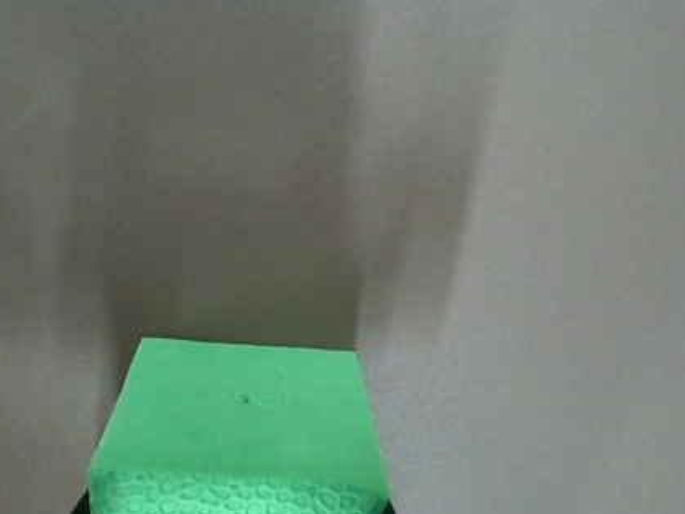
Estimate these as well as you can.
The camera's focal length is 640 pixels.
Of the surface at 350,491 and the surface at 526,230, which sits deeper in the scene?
The surface at 526,230
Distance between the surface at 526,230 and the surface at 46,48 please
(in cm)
~13.1 cm
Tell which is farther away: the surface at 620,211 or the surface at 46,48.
The surface at 620,211
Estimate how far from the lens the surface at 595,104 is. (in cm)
~16.8 cm
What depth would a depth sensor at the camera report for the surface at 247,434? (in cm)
~13.4 cm
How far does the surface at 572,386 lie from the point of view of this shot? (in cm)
~18.9 cm
